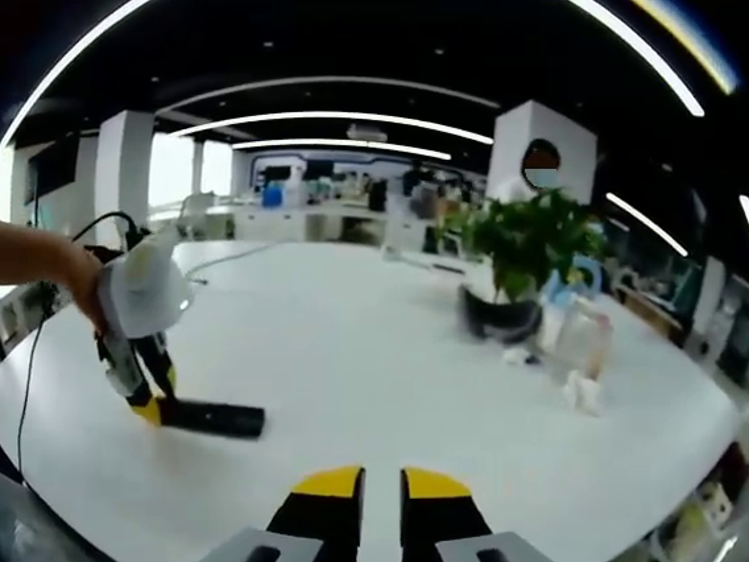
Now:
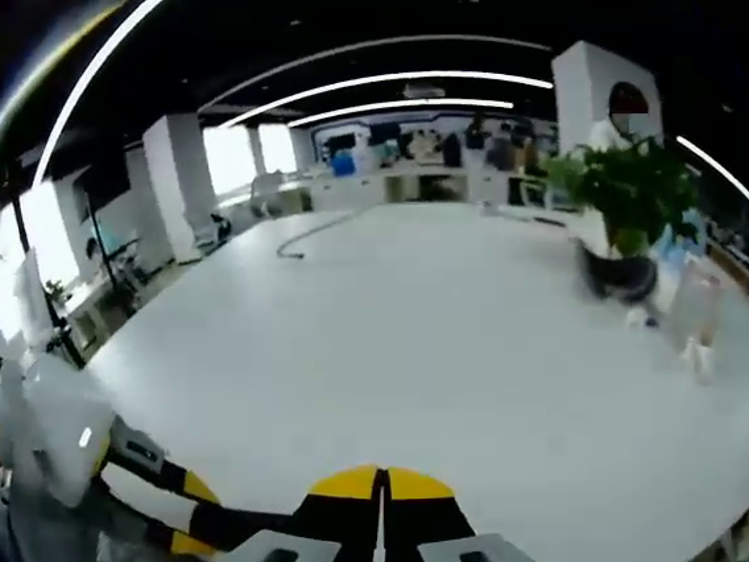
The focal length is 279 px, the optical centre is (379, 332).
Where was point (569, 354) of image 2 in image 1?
[434, 386]
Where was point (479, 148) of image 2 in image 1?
[406, 195]
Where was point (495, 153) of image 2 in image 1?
[419, 202]
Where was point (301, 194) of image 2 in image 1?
[227, 220]
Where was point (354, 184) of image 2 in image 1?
[277, 217]
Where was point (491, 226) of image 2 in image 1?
[393, 270]
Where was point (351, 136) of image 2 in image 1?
[288, 168]
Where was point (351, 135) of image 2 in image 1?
[288, 167]
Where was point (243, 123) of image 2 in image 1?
[192, 135]
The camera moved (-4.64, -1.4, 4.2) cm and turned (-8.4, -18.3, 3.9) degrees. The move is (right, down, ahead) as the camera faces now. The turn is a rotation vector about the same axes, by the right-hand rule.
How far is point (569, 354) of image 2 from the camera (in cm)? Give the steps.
Same point in image 1: (434, 386)
Lens distortion: too large to triangulate
Estimated depth ~ 28.8 cm
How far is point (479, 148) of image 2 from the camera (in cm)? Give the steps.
Same point in image 1: (406, 195)
Lens distortion: too large to triangulate
Estimated depth ~ 263.7 cm
